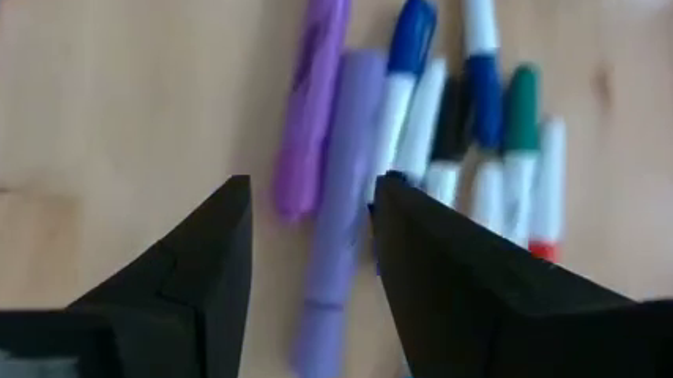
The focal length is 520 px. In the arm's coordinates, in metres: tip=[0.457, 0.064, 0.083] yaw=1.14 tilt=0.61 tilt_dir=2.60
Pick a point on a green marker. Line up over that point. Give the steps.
Green marker: pixel (522, 150)
Going straight down, the gripper lands at: (283, 223)
Error right in the image ≈ 0.093 m
Error up in the image ≈ 0.028 m
Image right, in the arm's axes = (cos(yaw), sin(yaw)) = (cos(1.14), sin(1.14)) = (0.418, 0.909)
Image up, in the arm's axes = (-sin(yaw), cos(yaw)) = (-0.909, 0.418)
Move = error right × image right + error up × image up = 0.093 × (0.418, 0.909) + 0.028 × (-0.909, 0.418) = (0.013, 0.096) m
Goal = tip + move = (0.457, 0.064) + (0.013, 0.096) = (0.470, 0.160) m
Distance to move = √(0.013² + 0.096²) = 0.097 m
Already lined up (within 0.02 m)? 0.097 ≥ 0.02, so no
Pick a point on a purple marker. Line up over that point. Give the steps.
Purple marker: pixel (309, 109)
Going straight down, the gripper lands at: (283, 223)
Error right in the image ≈ 0.009 m
Error up in the image ≈ 0.041 m
Image right, in the arm's axes = (cos(yaw), sin(yaw)) = (cos(1.14), sin(1.14)) = (0.418, 0.909)
Image up, in the arm's axes = (-sin(yaw), cos(yaw)) = (-0.909, 0.418)
Move = error right × image right + error up × image up = 0.009 × (0.418, 0.909) + 0.041 × (-0.909, 0.418) = (-0.034, 0.025) m
Goal = tip + move = (0.457, 0.064) + (-0.034, 0.025) = (0.423, 0.089) m
Distance to move = √((-0.034)² + 0.025²) = 0.042 m
Already lined up (within 0.02 m)? 0.042 ≥ 0.02, so no
